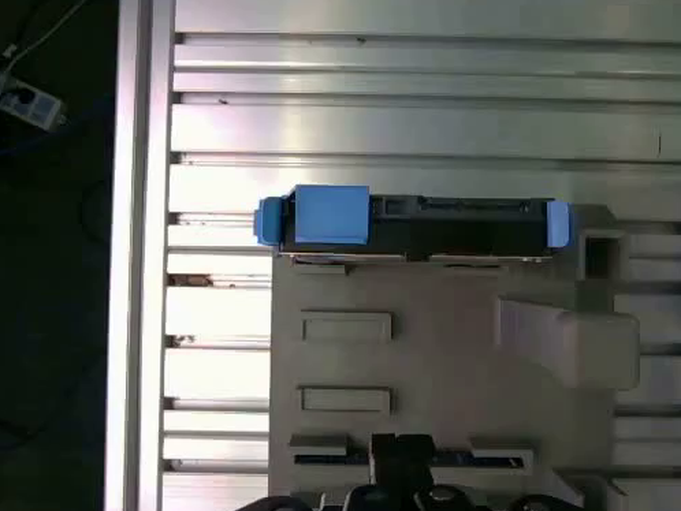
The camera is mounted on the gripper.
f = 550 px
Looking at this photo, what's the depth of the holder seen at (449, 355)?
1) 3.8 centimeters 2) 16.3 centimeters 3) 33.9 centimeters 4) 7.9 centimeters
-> 3
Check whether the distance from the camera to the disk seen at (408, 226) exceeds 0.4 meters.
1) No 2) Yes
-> 1
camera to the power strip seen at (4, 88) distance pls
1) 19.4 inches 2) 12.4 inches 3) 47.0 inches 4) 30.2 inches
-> 3
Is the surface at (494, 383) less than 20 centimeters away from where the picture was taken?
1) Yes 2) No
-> 2
